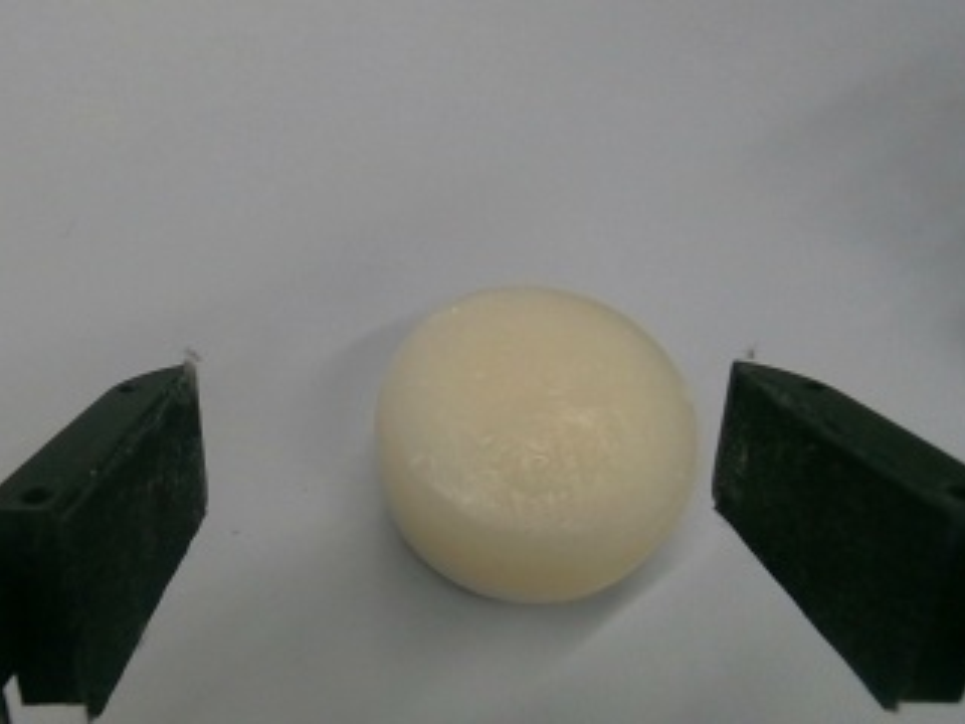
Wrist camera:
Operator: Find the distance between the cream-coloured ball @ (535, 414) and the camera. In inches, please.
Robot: 5.0 in.
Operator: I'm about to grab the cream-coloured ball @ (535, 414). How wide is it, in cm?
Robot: 6.2 cm.
